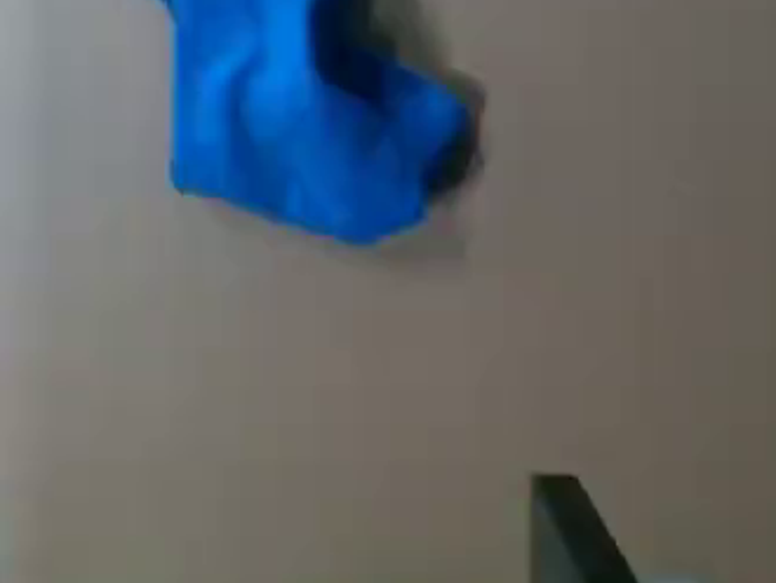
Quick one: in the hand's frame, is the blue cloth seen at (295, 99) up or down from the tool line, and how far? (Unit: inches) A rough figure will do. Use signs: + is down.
-2
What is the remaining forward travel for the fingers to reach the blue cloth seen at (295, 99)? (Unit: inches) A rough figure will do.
9
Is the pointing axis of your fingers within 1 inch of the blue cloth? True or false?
False.
